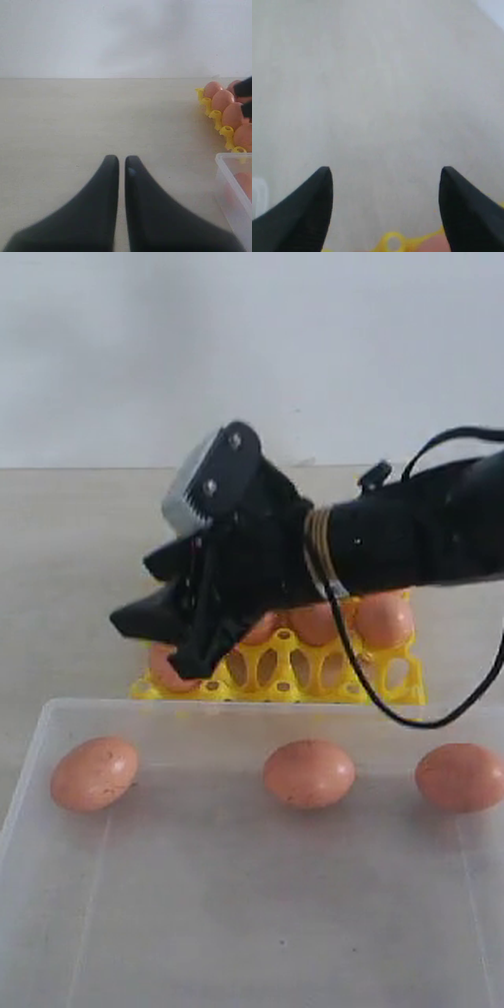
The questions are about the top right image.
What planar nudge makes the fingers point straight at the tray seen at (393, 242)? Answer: right by 0.5 centimeters, then down by 9.9 centimeters
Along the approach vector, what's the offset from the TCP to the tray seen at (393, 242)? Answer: 6.1 centimeters
